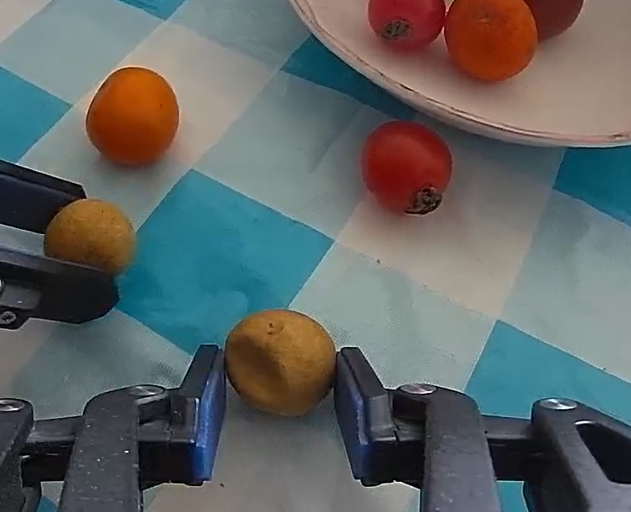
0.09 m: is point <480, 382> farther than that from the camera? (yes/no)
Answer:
yes
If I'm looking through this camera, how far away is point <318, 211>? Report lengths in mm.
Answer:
199
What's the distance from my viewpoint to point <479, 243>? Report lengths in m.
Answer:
0.195
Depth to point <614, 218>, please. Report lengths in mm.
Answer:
202
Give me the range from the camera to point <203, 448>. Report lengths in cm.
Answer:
9.7
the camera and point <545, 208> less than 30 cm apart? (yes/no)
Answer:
yes
